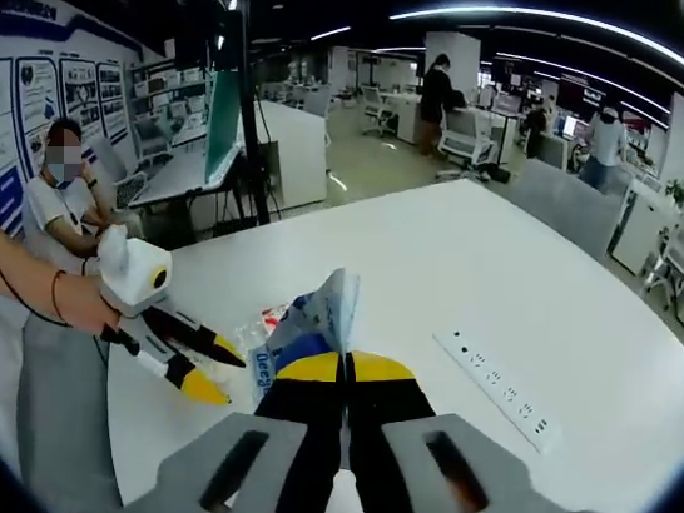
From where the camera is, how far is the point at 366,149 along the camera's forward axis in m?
3.699

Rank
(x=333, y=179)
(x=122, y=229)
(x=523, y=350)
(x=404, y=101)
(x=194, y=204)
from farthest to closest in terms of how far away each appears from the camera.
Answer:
(x=404, y=101) > (x=333, y=179) > (x=194, y=204) > (x=523, y=350) > (x=122, y=229)

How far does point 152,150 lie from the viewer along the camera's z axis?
7.852 ft

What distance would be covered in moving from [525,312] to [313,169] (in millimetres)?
1995

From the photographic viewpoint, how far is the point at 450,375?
346 millimetres

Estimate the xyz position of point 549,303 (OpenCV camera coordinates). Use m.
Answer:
(0.444, 0.113, 0.434)

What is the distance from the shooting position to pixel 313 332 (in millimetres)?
153

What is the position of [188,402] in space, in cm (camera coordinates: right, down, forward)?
(-22.3, 22.2, 29.7)

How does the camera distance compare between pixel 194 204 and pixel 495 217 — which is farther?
pixel 194 204

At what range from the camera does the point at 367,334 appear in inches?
16.32

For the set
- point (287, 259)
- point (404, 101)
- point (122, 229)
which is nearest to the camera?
point (122, 229)

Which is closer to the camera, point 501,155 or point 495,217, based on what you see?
point 495,217

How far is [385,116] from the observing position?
4160 mm

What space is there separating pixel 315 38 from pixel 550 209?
18.150 ft

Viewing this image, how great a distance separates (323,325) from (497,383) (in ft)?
1.141

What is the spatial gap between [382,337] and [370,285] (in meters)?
0.118

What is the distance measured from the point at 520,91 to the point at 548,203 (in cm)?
277.6

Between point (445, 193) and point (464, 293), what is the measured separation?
1.501 feet

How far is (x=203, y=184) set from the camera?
514mm

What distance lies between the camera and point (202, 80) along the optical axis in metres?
3.334

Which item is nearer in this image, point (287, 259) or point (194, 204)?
point (287, 259)

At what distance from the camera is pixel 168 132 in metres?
2.358

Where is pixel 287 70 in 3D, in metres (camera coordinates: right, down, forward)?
(-1.118, -3.754, 4.318)
